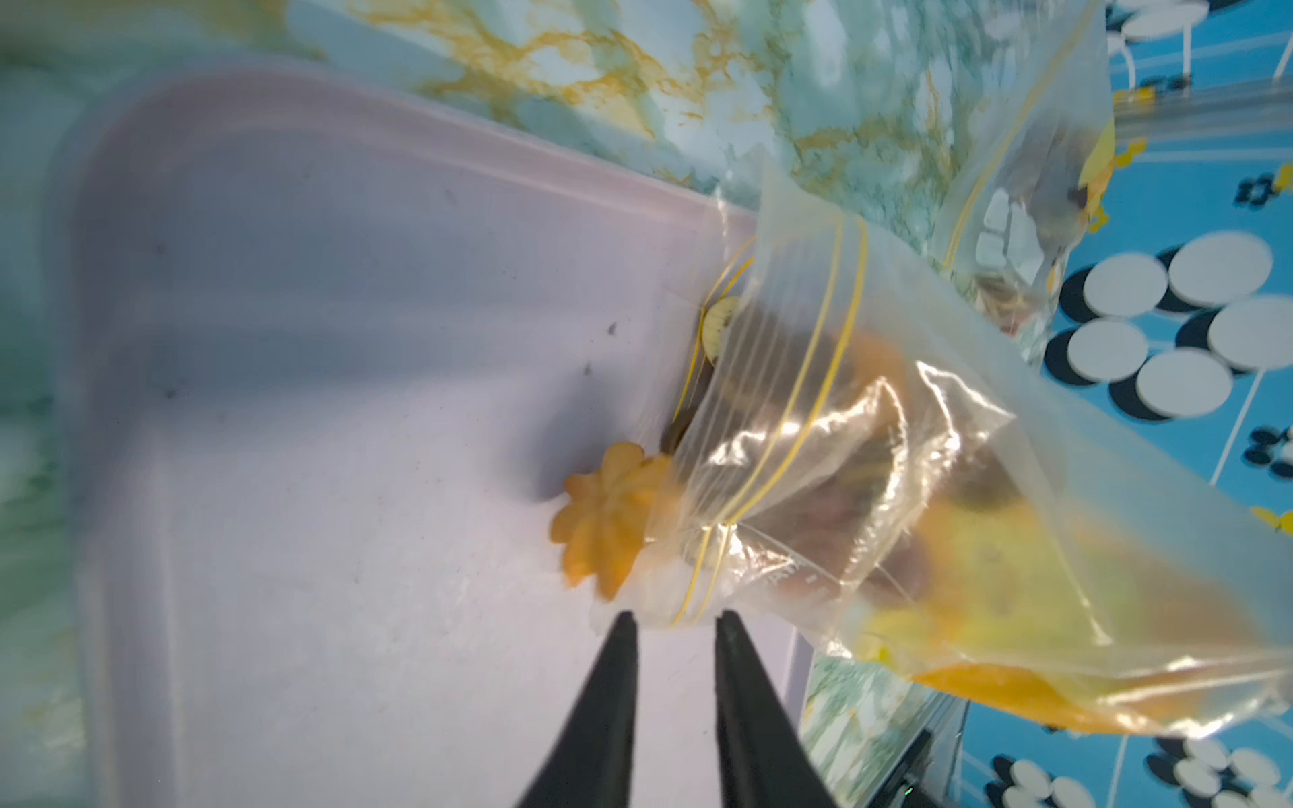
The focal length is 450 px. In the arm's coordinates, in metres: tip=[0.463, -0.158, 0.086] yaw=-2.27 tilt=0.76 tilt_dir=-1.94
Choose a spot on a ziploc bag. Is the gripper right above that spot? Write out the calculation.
Ziploc bag: pixel (1030, 183)
Spot straight below the gripper: (525, 509)
Offset right in the picture ≈ 0.381 m
Offset up in the picture ≈ 0.122 m
Picture right, in the arm's axes = (cos(yaw), sin(yaw)) = (cos(-2.27), sin(-2.27)) = (-0.644, -0.765)
Picture up, in the arm's axes = (-sin(yaw), cos(yaw)) = (0.765, -0.644)
Move = offset right × picture right + offset up × picture up = 0.381 × (-0.644, -0.765) + 0.122 × (0.765, -0.644) = (-0.152, -0.370) m
Goal = tip + move = (0.463, -0.158) + (-0.152, -0.370) = (0.311, -0.528) m
Distance to move = √((-0.152)² + (-0.370)²) = 0.400 m
Lined up (within 0.02 m)? 0.400 ≥ 0.02, so no
